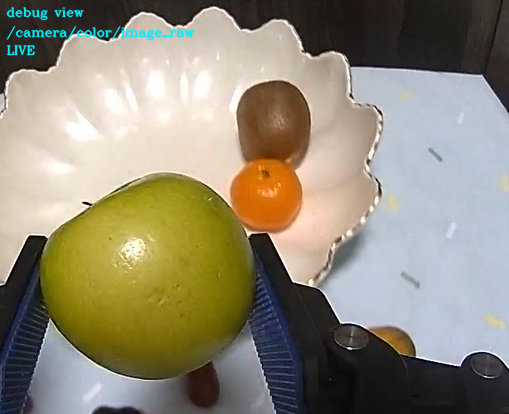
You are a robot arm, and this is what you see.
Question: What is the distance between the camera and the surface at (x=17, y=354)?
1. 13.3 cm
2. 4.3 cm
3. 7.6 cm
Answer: 3

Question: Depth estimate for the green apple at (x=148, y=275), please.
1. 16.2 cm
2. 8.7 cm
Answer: 2

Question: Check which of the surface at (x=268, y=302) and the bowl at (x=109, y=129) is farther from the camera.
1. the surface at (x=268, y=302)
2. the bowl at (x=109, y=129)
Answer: 2

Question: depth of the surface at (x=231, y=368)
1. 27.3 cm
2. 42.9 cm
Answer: 1

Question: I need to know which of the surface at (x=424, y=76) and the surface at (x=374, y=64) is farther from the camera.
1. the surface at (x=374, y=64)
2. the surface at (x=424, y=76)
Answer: 1

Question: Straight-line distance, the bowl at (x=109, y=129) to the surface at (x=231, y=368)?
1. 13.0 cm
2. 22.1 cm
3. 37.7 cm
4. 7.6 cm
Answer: 2

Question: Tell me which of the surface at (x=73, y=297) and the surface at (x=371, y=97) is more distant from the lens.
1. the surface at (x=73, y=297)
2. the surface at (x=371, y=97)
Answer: 2

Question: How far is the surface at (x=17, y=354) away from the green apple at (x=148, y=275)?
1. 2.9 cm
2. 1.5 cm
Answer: 1

